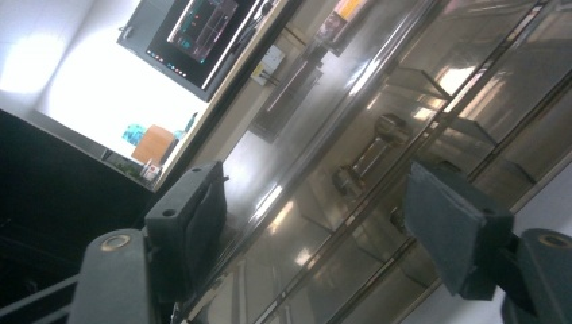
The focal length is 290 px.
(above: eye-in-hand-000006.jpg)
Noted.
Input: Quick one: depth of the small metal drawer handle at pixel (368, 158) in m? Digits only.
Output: 0.116
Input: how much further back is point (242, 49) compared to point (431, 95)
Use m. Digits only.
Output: 1.522
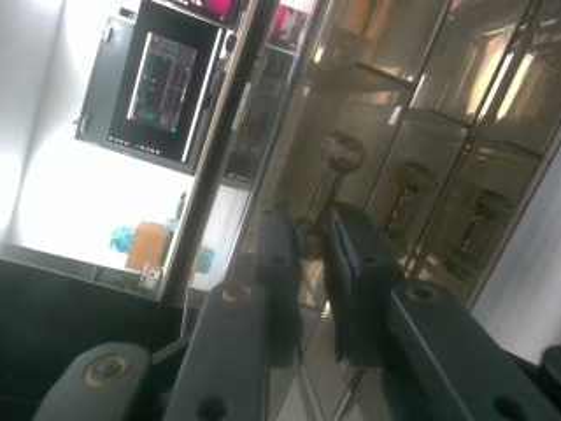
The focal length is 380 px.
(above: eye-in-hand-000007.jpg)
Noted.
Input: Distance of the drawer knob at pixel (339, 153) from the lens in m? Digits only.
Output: 0.106
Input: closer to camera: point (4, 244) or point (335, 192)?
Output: point (335, 192)
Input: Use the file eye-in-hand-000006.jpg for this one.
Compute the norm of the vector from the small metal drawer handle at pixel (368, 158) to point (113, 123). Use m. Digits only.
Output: 4.322
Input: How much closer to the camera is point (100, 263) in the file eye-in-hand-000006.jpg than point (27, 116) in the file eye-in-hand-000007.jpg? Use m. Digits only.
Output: 3.543
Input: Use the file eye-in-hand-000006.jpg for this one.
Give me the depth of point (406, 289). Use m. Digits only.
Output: 0.148
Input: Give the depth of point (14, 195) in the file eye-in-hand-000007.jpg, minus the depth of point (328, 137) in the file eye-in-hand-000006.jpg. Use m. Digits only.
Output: 3.628
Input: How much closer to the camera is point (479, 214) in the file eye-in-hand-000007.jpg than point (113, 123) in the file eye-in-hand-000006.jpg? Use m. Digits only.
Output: 3.617
